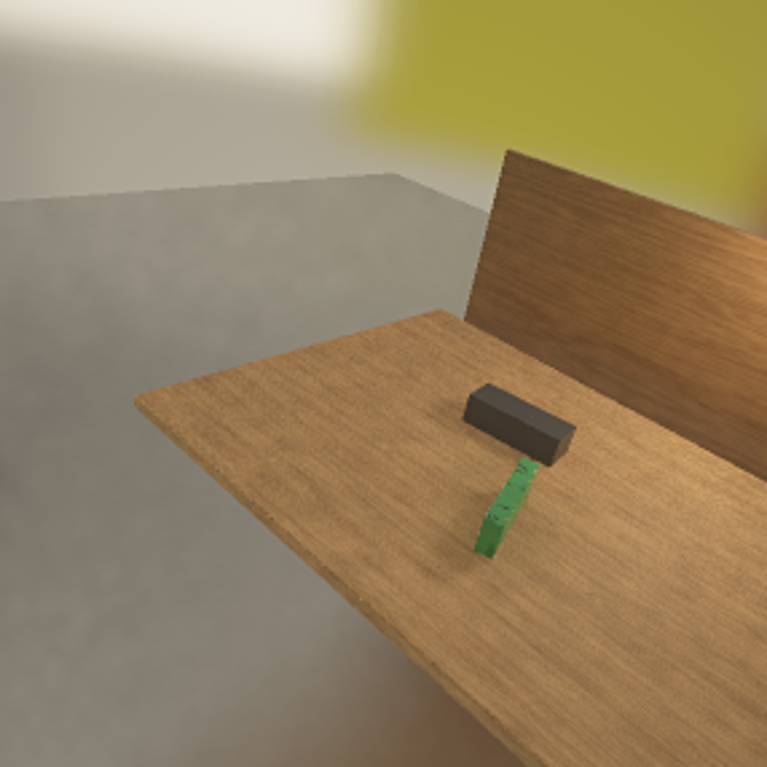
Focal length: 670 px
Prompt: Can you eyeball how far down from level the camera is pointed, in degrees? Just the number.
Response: 29

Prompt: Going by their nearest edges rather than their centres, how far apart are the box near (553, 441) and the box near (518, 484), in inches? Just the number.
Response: 4.7

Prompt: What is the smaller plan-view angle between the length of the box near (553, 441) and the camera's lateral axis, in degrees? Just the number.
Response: 38

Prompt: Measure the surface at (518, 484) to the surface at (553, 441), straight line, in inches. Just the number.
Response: 8.2

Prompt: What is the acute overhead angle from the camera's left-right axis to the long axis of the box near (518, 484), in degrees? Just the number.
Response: 63

